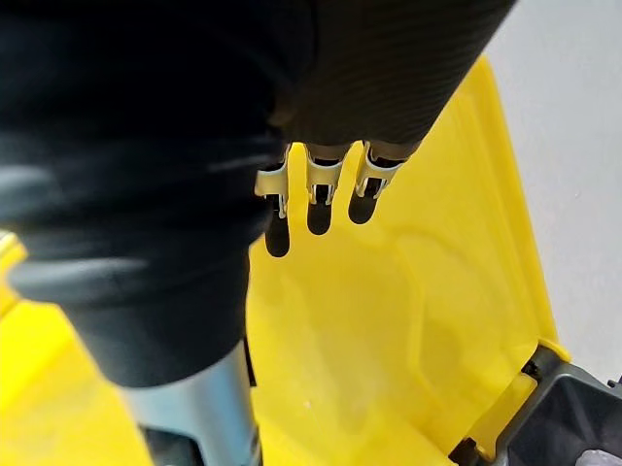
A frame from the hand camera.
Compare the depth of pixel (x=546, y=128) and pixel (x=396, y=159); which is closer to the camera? pixel (x=396, y=159)
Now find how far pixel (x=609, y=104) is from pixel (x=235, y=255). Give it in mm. ~468 mm
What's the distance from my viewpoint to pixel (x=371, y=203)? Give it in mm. ~144 mm
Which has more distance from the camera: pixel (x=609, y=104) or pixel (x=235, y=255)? pixel (x=609, y=104)
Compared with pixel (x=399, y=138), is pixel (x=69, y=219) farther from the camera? no
